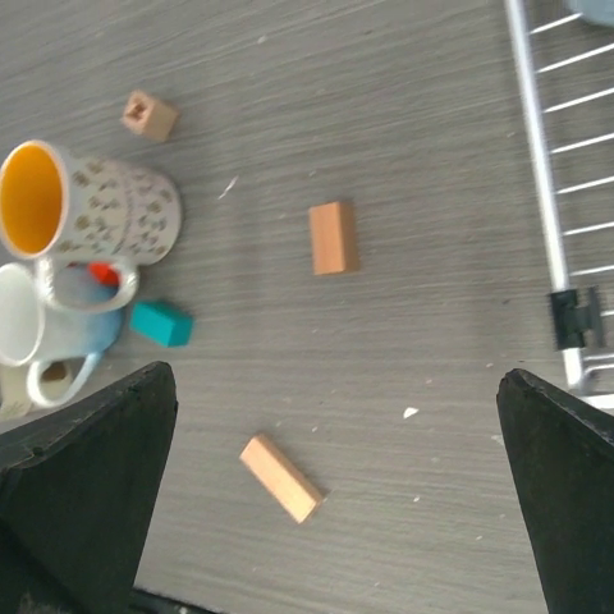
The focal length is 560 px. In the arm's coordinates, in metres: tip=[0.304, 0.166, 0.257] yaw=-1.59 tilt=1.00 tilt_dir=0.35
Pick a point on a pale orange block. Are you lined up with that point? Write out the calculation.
Pale orange block: pixel (298, 495)
Where the gripper would land if lowered straight down: (518, 350)
Offset right in the image: about -0.166 m
Offset up in the image: about -0.116 m
Image right, in the arm's axes = (cos(yaw), sin(yaw)) = (cos(-1.59), sin(-1.59)) = (-0.019, -1.000)
Image up, in the arm's axes = (-sin(yaw), cos(yaw)) = (1.000, -0.019)
Move = offset right * image right + offset up * image up = -0.166 * (-0.019, -1.000) + (-0.116) * (1.000, -0.019) = (-0.113, 0.168) m
New position = tip + move = (0.304, 0.166) + (-0.113, 0.168) = (0.191, 0.334) m
Distance to move = sqrt((-0.113)^2 + 0.168^2) = 0.202 m
Lined up (within 0.02 m)? 0.202 >= 0.02, so no
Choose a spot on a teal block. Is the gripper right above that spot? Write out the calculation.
Teal block: pixel (163, 322)
Where the gripper would land if lowered straight down: (518, 350)
Offset right in the image: about -0.292 m
Offset up in the image: about 0.018 m
Image right, in the arm's axes = (cos(yaw), sin(yaw)) = (cos(-1.59), sin(-1.59)) = (-0.019, -1.000)
Image up, in the arm's axes = (-sin(yaw), cos(yaw)) = (1.000, -0.019)
Move = offset right * image right + offset up * image up = -0.292 * (-0.019, -1.000) + 0.018 * (1.000, -0.019) = (0.024, 0.292) m
New position = tip + move = (0.304, 0.166) + (0.024, 0.292) = (0.328, 0.458) m
Distance to move = sqrt(0.024^2 + 0.292^2) = 0.293 m
Lined up (within 0.02 m)? 0.293 >= 0.02, so no
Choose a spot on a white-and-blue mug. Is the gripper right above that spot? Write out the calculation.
White-and-blue mug: pixel (46, 329)
Where the gripper would land if lowered straight down: (518, 350)
Offset right in the image: about -0.366 m
Offset up in the image: about 0.013 m
Image right, in the arm's axes = (cos(yaw), sin(yaw)) = (cos(-1.59), sin(-1.59)) = (-0.019, -1.000)
Image up, in the arm's axes = (-sin(yaw), cos(yaw)) = (1.000, -0.019)
Move = offset right * image right + offset up * image up = -0.366 * (-0.019, -1.000) + 0.013 * (1.000, -0.019) = (0.020, 0.366) m
New position = tip + move = (0.304, 0.166) + (0.020, 0.366) = (0.324, 0.532) m
Distance to move = sqrt(0.020^2 + 0.366^2) = 0.367 m
Lined up (within 0.02 m)? 0.367 >= 0.02, so no
